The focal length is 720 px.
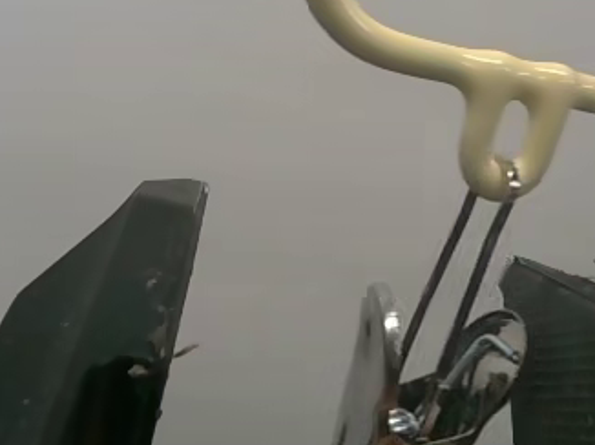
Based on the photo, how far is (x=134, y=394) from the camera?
0.231ft

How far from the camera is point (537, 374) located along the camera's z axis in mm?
89

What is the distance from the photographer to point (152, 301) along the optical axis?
0.236 ft

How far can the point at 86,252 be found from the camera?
0.080 m

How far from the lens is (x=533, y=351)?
0.092 metres
